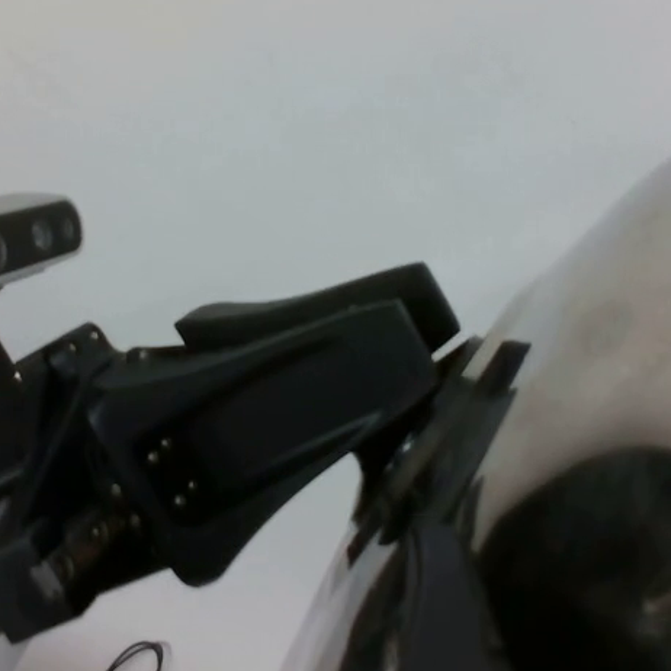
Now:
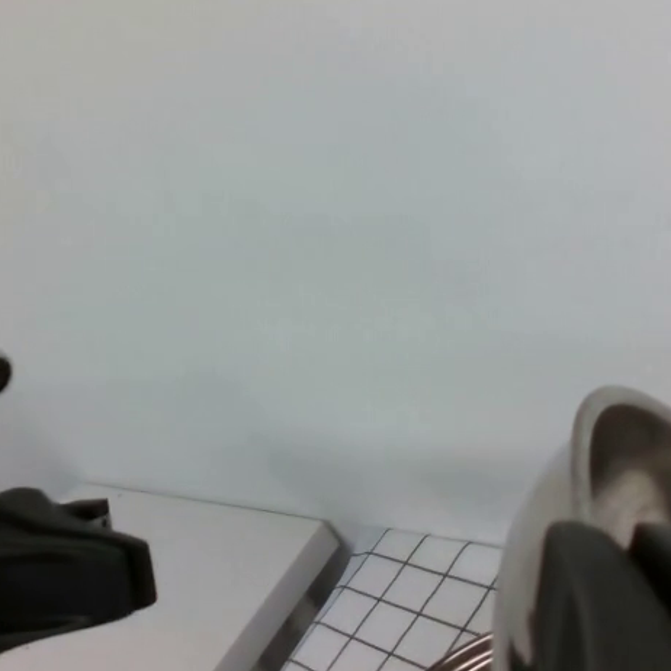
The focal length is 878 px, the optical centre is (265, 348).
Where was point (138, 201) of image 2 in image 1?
[159, 78]
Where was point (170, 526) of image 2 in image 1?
hidden
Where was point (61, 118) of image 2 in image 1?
[62, 8]
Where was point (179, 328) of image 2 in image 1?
[231, 210]
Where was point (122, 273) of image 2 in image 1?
[162, 166]
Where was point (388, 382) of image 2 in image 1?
[456, 204]
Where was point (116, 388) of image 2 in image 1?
[186, 295]
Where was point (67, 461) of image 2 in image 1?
hidden
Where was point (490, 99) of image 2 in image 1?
out of view
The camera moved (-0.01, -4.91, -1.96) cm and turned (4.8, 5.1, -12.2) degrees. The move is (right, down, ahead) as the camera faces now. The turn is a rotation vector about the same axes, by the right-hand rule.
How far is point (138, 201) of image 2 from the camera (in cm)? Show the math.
In image 1: (159, 78)
Lens distortion: small
Without the rotation = (159, 78) rotated by (-4.8, -5.1, 12.2) degrees = (134, 129)
Parallax in y = 129 - 201 = -72 px
Pixels from centre = 129 - 348 = -219 px
Depth = (focal length × move down - pixels from centre × move ahead) / parallax = (878 × (-4.91) - (-219) × (-1.96)) / (-72) = (-4310.98 - 429.24) / (-72) = -4740.22 / (-72) = 65.8 cm
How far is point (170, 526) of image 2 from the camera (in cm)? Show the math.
In image 1: hidden, so can't triangulate
Depth by eye ≈ 105.4 cm
